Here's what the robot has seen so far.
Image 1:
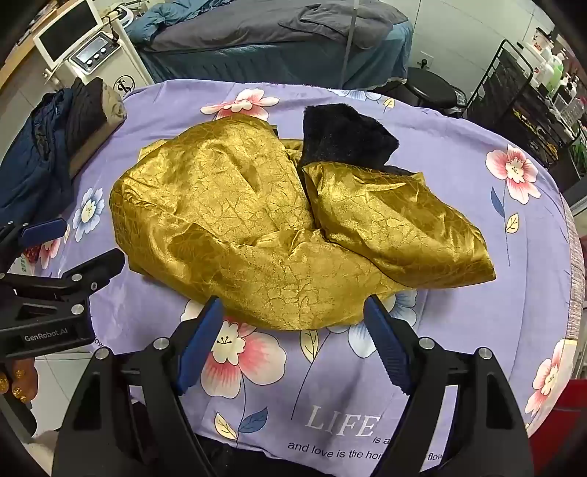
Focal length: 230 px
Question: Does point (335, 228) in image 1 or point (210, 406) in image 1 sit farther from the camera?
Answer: point (210, 406) in image 1

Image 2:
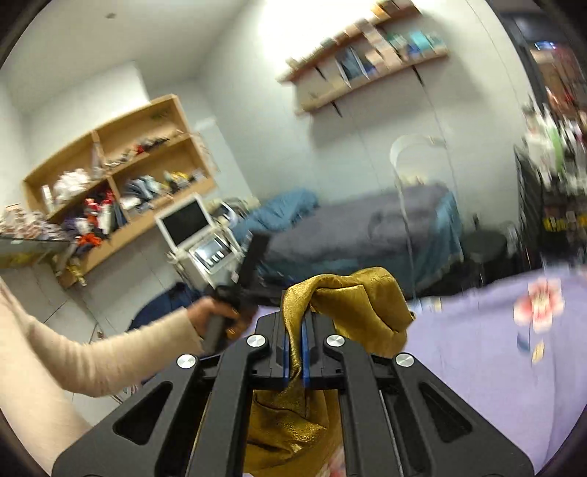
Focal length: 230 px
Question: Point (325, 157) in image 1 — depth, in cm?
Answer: 24.8 centimeters

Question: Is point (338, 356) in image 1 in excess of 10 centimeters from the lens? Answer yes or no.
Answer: yes

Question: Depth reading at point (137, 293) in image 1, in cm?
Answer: 30.0 centimeters

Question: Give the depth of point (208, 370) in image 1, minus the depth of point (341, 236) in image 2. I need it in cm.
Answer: -94.3 centimeters

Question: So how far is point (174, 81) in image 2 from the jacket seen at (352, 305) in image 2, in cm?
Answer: 329.7 centimeters

